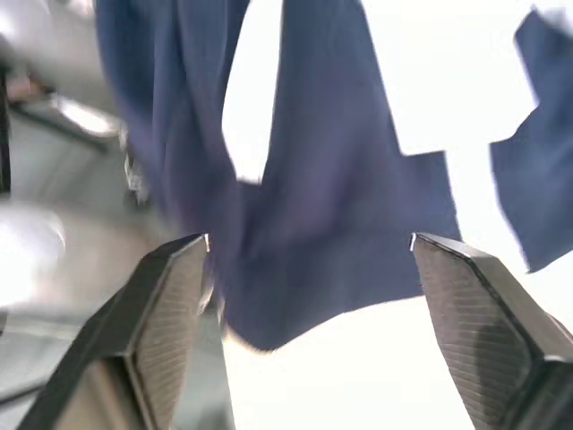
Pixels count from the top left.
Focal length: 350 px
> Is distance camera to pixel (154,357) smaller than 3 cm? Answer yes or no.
No.
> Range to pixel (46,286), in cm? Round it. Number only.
25
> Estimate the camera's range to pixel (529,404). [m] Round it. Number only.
0.06
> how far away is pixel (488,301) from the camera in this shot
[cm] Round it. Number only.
7
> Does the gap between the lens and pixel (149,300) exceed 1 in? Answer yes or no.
Yes.
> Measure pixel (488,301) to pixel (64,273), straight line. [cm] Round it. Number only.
28
